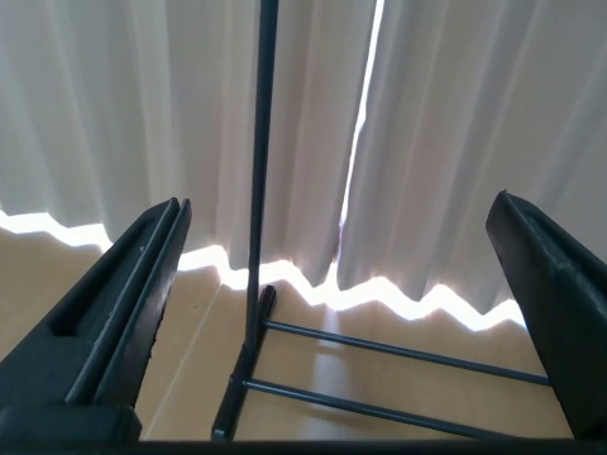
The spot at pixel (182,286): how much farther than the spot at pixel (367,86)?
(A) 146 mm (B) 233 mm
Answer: B
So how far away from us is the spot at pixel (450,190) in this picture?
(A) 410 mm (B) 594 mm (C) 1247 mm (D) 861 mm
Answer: D
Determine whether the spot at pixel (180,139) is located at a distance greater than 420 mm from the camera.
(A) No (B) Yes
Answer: B
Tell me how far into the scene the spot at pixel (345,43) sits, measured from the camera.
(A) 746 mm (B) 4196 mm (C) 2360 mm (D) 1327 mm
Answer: A
